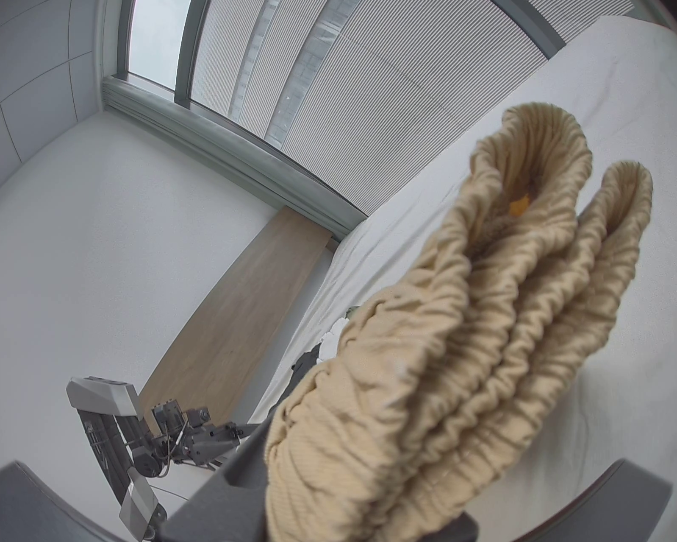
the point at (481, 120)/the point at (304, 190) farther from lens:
point at (304, 190)
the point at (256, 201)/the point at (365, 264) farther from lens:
point at (256, 201)
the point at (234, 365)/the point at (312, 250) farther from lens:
point at (312, 250)
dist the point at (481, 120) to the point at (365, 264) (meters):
0.753
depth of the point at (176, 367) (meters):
0.755
